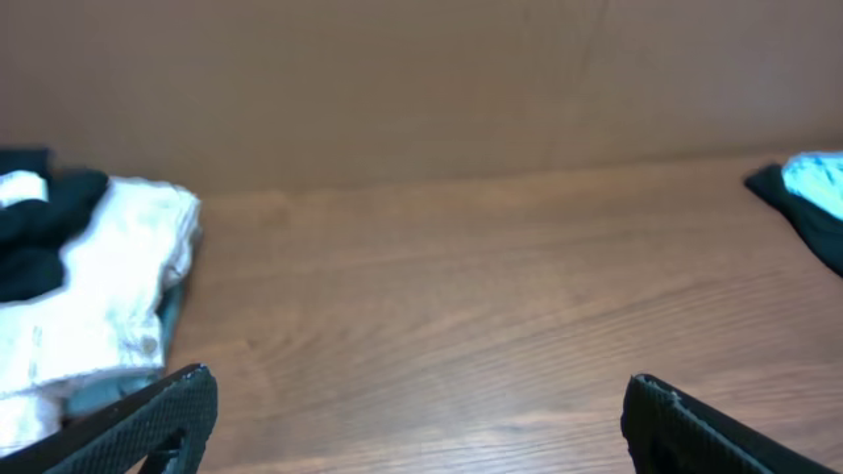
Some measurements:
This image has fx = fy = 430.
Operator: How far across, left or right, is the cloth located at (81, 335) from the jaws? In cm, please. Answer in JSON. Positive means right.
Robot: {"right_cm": -26.7}
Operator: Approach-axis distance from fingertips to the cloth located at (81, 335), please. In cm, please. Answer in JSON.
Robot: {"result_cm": 19.3}
